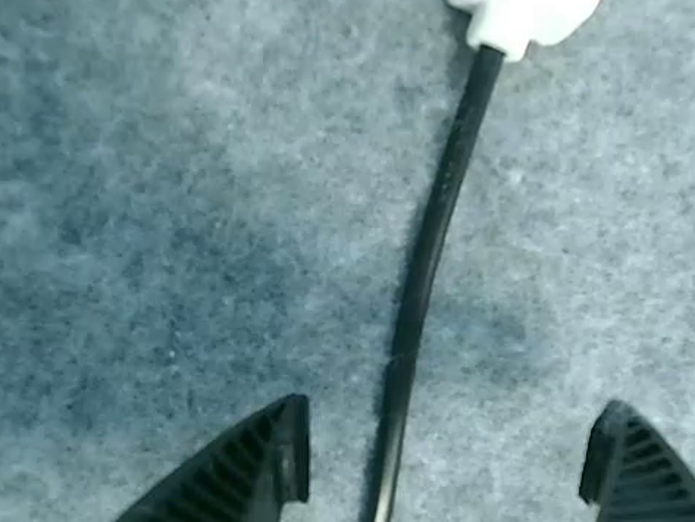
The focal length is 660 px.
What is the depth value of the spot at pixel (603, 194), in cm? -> Roughly 13.8 cm.
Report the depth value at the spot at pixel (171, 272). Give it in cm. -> Roughly 13.0 cm.
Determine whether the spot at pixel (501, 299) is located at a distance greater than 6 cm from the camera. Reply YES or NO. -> YES.
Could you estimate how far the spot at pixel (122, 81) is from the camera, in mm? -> Roughly 131 mm.
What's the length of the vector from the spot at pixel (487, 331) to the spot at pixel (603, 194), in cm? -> Roughly 3.8 cm.
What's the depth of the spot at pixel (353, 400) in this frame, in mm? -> Roughly 132 mm.
